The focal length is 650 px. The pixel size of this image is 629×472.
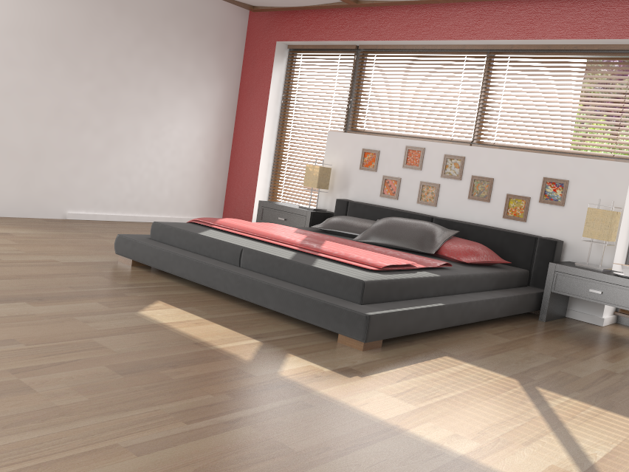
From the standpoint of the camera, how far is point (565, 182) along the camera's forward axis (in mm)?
4919

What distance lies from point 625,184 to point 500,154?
3.32 ft

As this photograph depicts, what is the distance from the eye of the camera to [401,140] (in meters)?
5.92

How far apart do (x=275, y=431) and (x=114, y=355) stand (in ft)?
2.78

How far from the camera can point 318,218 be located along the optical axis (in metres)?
6.13

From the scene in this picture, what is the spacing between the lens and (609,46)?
498cm

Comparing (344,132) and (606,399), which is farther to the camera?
(344,132)

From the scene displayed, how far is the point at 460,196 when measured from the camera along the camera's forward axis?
18.1ft

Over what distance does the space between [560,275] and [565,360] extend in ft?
3.63

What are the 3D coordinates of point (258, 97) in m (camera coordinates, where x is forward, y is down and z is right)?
(7.29, -1.53, -0.62)

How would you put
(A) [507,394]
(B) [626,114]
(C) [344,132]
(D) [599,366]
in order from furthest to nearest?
(C) [344,132], (B) [626,114], (D) [599,366], (A) [507,394]

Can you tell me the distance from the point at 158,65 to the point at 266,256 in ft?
12.0

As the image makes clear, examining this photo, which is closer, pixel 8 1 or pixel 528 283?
pixel 528 283

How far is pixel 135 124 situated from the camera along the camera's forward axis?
6600 millimetres

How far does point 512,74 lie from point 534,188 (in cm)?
108

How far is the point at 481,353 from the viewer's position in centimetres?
344

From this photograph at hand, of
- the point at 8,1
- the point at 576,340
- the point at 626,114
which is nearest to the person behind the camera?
the point at 576,340

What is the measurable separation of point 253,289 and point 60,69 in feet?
11.5

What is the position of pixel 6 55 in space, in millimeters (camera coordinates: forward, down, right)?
(5583, -1508, -2579)

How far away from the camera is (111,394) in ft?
7.22

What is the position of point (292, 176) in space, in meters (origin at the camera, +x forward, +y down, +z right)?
(7.17, -0.65, -0.24)

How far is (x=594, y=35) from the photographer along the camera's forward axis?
4900 millimetres

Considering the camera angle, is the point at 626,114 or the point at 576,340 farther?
the point at 626,114
